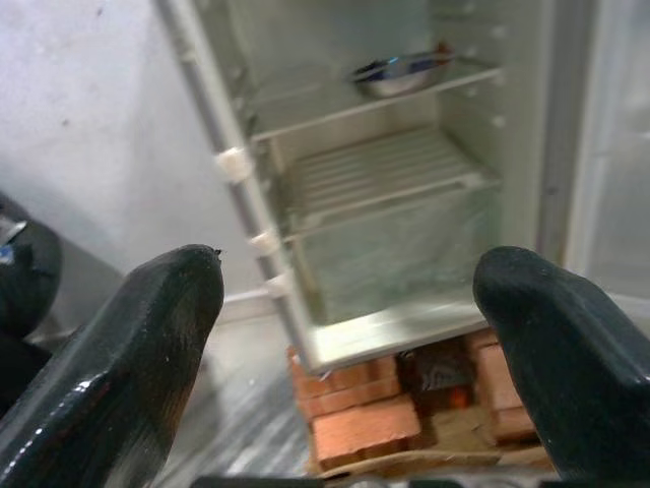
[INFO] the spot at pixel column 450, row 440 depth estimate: 0.801m
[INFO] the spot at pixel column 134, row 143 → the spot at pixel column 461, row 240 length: 0.724m
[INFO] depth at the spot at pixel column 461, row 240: 0.733m
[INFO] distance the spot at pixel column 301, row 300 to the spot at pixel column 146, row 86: 0.559m
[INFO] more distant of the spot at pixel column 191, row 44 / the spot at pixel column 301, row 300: the spot at pixel column 301, row 300
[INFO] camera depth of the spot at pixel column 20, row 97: 0.851m
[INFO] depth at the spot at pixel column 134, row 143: 0.913m
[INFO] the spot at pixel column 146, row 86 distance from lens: 0.851m
